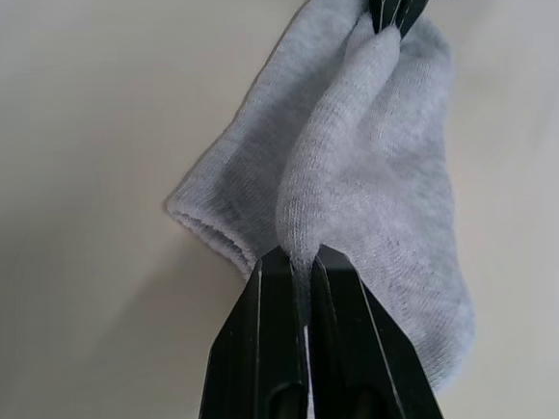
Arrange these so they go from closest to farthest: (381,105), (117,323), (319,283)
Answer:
(319,283)
(117,323)
(381,105)

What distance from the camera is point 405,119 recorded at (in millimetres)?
148

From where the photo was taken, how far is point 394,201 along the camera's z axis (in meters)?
0.12

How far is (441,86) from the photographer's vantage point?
0.528ft

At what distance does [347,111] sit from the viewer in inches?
5.08

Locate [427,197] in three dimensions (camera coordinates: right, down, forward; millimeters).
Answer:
(54, -4, 137)

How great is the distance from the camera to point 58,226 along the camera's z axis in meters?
0.11

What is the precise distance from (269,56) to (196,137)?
51mm

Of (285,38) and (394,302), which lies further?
(285,38)

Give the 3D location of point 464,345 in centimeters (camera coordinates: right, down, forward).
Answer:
(5.5, 4.1, 11.2)

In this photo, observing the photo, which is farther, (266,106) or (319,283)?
(266,106)

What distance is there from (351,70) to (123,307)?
113mm

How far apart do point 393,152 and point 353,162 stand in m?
0.02

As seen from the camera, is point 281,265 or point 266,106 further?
point 266,106

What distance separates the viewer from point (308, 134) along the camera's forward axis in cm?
12.2

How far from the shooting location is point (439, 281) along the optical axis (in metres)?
0.12

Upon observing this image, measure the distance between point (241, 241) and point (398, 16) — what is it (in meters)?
0.12

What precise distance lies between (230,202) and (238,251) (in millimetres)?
17

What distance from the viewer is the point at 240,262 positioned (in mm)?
113

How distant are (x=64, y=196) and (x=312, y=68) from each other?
104mm

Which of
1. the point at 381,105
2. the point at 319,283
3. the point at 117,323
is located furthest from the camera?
the point at 381,105

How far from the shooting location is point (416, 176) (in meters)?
0.14

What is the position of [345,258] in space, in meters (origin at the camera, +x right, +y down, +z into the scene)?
(0.014, 0.011, 0.081)
